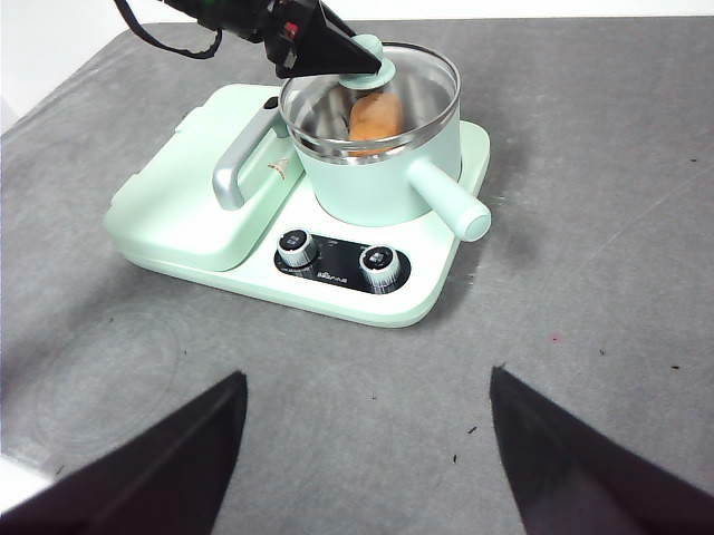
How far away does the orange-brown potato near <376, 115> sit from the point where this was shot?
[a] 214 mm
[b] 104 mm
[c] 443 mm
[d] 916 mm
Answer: [c] 443 mm
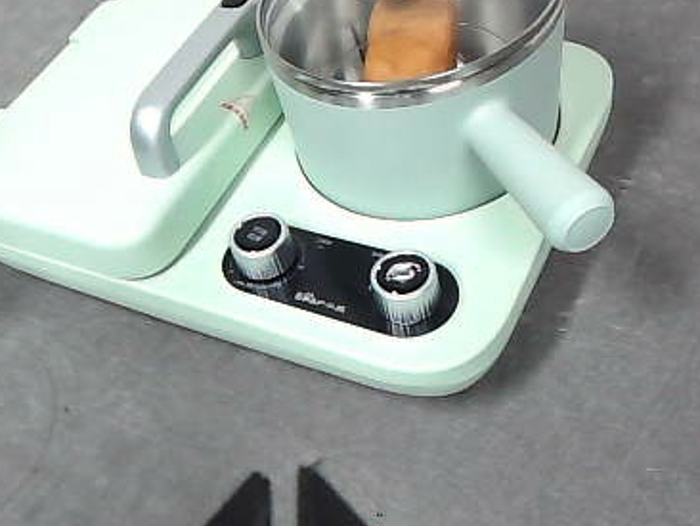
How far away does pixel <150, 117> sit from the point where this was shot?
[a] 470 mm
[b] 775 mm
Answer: [a] 470 mm
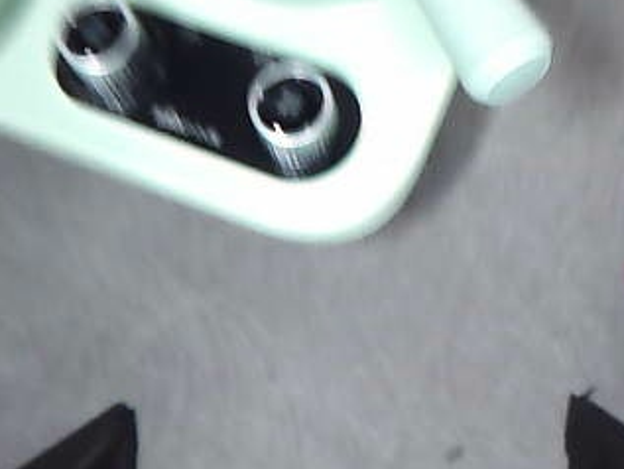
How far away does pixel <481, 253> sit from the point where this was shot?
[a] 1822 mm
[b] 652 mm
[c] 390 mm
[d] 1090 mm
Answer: [c] 390 mm
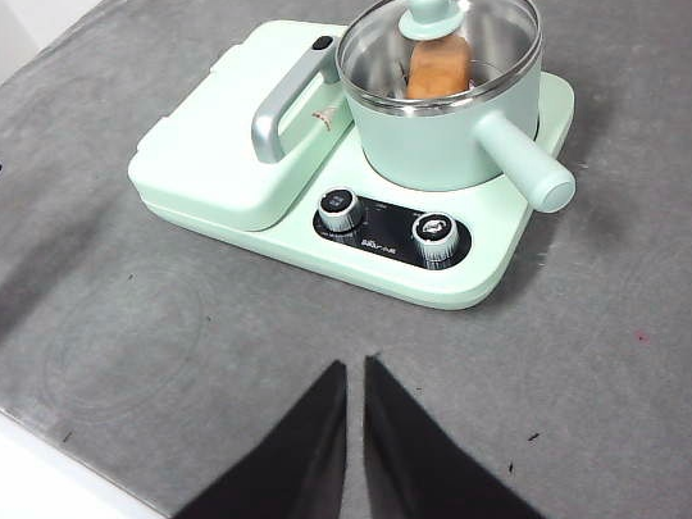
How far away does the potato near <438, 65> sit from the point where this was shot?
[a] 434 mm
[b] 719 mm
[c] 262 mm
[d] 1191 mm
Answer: [a] 434 mm
